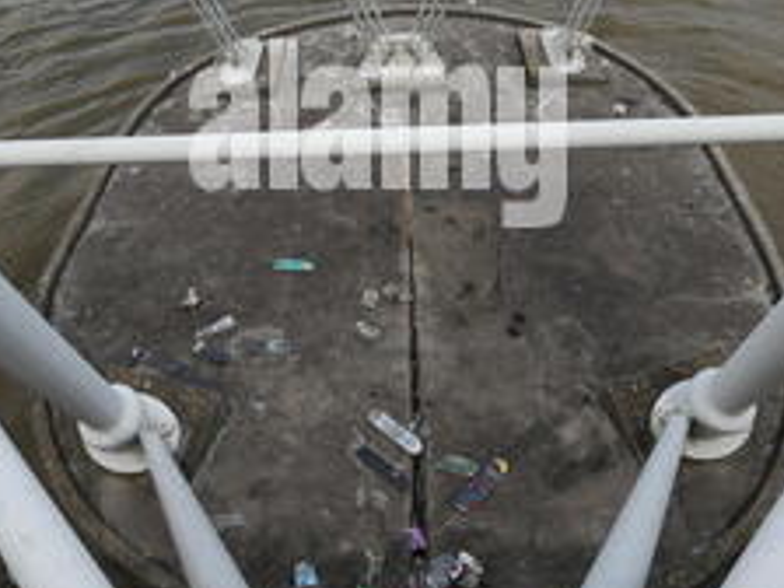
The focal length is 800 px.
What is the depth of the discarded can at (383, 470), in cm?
512.9
